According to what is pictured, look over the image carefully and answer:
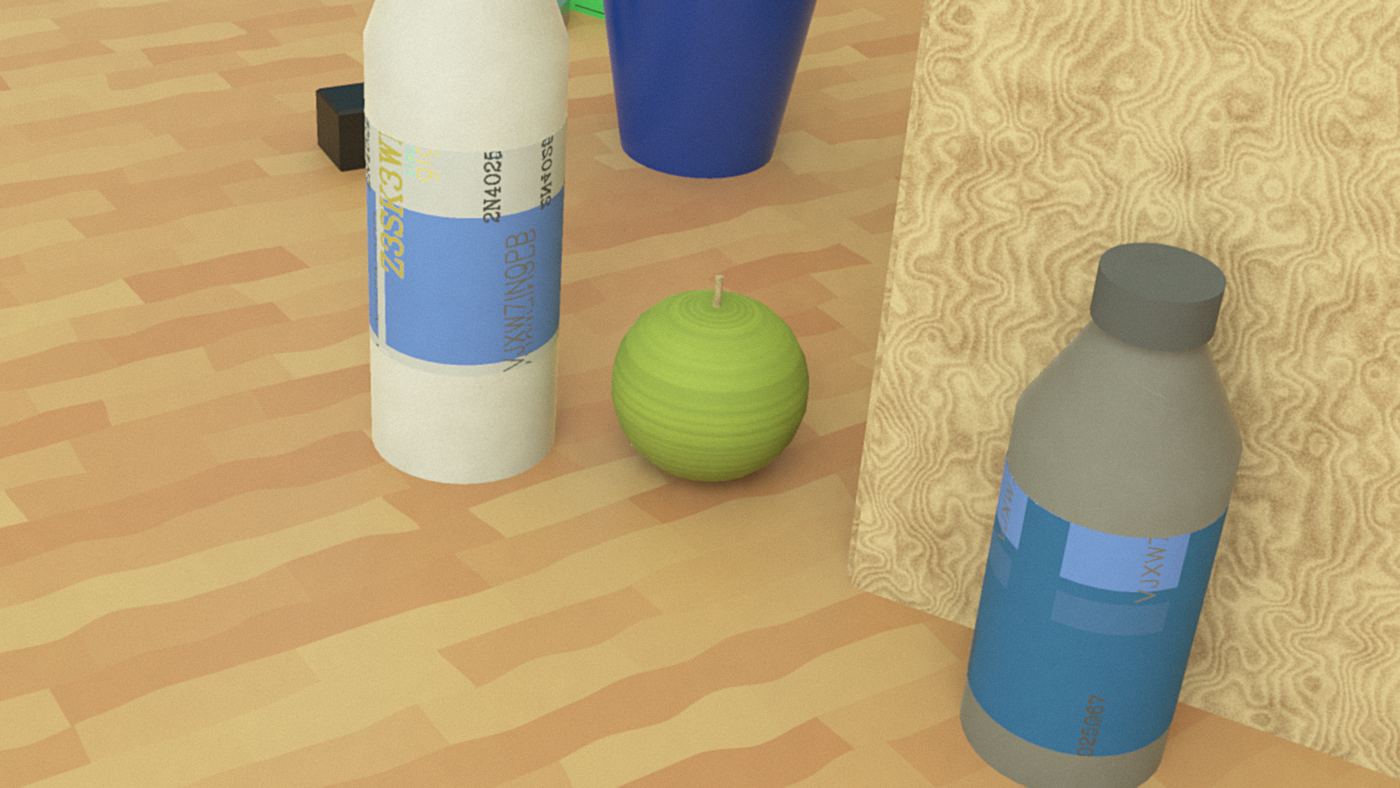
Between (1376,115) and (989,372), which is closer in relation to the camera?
(1376,115)

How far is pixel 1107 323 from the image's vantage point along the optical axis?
459mm

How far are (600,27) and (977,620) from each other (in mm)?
515

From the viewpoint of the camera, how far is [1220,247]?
1.582 feet

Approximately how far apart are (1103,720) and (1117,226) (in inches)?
4.98

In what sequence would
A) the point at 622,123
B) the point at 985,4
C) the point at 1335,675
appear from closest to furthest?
1. the point at 985,4
2. the point at 1335,675
3. the point at 622,123

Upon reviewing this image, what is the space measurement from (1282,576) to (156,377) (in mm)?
370

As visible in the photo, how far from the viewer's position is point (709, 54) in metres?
0.778

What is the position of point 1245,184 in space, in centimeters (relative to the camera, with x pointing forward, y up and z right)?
(47.2, 5.1, 13.3)

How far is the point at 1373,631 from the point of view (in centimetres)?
51.1

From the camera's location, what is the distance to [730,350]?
1.944 feet

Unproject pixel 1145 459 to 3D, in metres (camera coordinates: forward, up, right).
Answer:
(0.460, -0.016, 0.105)

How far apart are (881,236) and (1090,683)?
324 millimetres

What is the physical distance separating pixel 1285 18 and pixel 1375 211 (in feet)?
0.168

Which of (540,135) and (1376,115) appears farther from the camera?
(540,135)

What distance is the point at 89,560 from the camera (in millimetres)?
569

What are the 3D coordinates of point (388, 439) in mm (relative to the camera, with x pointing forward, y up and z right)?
(618, -14, -99)

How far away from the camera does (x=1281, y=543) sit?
0.512 metres

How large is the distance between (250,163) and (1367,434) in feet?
1.585

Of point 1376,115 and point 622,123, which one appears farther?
point 622,123

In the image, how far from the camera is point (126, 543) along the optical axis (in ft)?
1.892

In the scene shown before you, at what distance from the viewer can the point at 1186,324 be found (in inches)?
17.79

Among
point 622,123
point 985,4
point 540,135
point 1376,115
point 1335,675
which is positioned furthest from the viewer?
point 622,123
